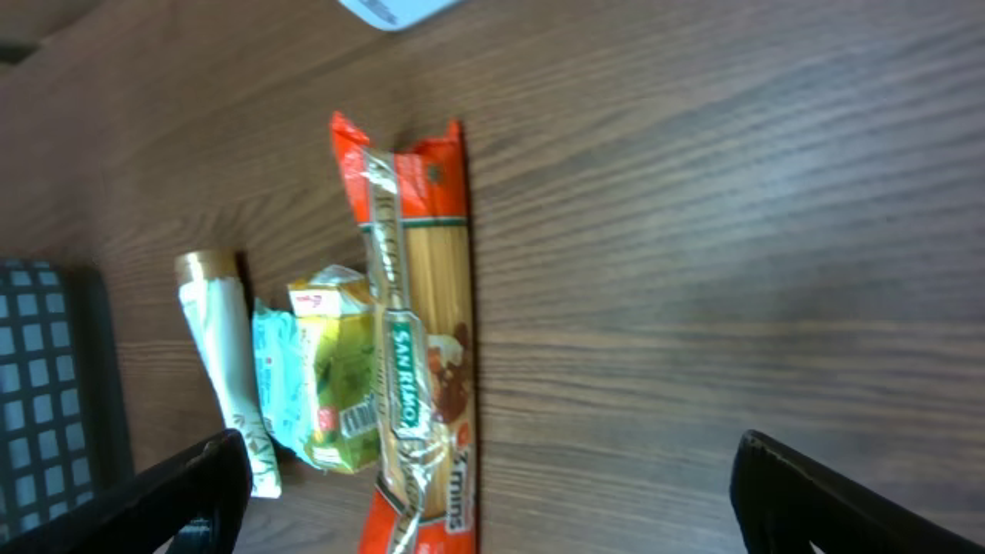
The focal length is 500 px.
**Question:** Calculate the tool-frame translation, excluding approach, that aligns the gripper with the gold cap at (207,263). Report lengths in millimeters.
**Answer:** left 237 mm and down 93 mm

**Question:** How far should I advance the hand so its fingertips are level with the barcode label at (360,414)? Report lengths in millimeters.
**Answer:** 201 mm

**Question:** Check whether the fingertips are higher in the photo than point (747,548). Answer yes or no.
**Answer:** yes

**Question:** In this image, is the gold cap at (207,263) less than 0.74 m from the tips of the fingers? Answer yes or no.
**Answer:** yes

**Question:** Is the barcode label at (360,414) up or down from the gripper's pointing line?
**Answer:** down

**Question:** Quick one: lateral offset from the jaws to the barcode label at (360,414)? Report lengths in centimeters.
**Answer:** left 8.9 cm

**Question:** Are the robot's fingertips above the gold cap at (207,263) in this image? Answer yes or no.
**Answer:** no

